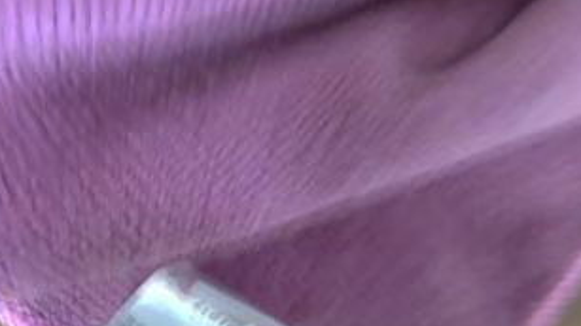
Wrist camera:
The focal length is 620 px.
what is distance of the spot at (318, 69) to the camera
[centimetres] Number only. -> 11.0
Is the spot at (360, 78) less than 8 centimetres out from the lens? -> No.
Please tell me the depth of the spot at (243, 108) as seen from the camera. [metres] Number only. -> 0.107
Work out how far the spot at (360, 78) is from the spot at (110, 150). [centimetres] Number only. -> 4.5
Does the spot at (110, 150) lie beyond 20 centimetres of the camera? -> No.
